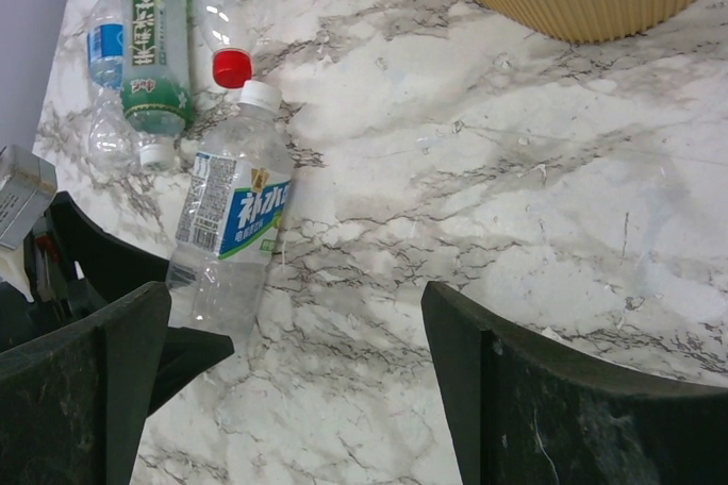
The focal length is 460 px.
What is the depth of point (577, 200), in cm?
24.3
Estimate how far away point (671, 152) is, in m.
0.222
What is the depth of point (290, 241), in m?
0.360
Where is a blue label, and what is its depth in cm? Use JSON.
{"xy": [255, 208], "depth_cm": 33.3}
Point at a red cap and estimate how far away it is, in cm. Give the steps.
Position in the image: (230, 60)
Endpoints: (212, 69), (251, 69)
Apparent size = 251 - 212 = 39 px
Physical size ~ 3.1 cm
Distance from the camera = focal length * physical size / apparent size = 460 * 3.1 / 39 = 36.6 cm
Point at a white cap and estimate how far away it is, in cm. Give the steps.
Position in the image: (262, 96)
Endpoints: (241, 89), (280, 101)
Apparent size = sqrt((280 - 241)**2 + (101 - 89)**2) = 41 px
Physical size ~ 3.0 cm
Distance from the camera = focal length * physical size / apparent size = 460 * 3.0 / 41 = 33.7 cm
